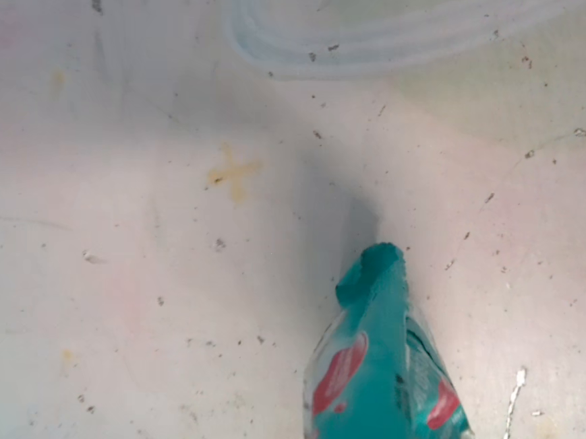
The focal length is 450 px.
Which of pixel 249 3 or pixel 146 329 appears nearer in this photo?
pixel 249 3

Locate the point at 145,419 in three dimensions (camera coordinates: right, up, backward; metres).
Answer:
(-0.065, -0.086, -0.229)

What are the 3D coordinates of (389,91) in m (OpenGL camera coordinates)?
(0.040, 0.048, -0.178)

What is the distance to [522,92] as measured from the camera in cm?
16.6

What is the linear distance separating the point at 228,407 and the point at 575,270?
0.163 meters

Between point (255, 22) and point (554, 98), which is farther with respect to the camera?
point (255, 22)

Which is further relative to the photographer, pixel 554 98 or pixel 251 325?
pixel 251 325

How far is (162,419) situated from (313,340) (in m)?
0.080

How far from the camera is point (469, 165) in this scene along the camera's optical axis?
0.175m

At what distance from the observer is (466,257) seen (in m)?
0.182

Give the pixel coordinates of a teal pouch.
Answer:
[380, 387]

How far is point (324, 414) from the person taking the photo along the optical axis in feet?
0.310

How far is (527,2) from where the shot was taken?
160mm

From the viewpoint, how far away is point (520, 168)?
0.171 m

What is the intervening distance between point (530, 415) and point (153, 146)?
0.196 m

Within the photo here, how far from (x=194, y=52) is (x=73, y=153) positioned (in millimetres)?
68

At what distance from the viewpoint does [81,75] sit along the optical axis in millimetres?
207

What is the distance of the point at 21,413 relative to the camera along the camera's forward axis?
9.59 inches
